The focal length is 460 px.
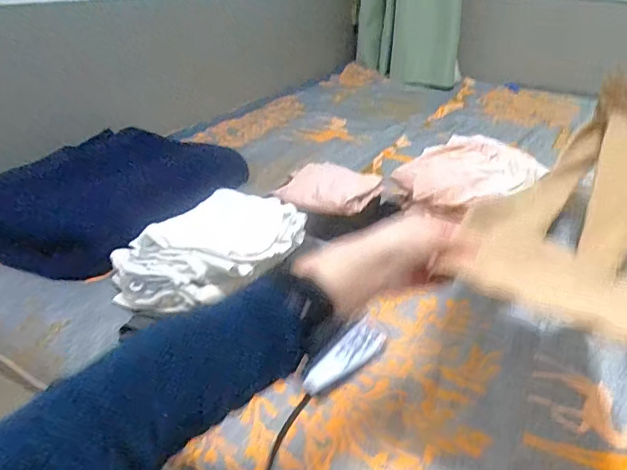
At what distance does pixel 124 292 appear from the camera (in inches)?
29.74

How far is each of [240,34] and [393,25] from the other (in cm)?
59.8

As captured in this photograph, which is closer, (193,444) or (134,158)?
(193,444)

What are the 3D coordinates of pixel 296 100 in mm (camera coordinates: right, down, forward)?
(-57, -478, 1644)

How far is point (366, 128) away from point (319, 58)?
68.1 centimetres

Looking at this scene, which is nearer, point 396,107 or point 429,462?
point 429,462

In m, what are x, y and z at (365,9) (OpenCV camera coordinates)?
(0.219, -0.946, 1.908)

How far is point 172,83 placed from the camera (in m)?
1.553

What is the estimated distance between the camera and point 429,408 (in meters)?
0.602

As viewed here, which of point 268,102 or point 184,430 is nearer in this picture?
point 184,430

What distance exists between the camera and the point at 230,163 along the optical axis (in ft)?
3.607

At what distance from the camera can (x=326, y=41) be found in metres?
1.991

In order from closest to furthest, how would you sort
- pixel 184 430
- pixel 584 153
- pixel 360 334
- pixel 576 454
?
pixel 184 430
pixel 360 334
pixel 576 454
pixel 584 153

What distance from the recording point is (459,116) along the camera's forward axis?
1613mm

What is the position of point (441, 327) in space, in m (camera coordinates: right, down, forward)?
(0.207, 0.149, 0.723)

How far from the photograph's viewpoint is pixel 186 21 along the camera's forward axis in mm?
1527

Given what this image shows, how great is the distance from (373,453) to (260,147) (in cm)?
93.7

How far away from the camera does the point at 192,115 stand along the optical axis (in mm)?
1660

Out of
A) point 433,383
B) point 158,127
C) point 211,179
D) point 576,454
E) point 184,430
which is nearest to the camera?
point 184,430

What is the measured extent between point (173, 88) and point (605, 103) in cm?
126.8

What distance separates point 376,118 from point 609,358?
107.5 centimetres

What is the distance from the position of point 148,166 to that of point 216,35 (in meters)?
0.837

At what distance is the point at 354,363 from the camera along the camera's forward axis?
1.088ft
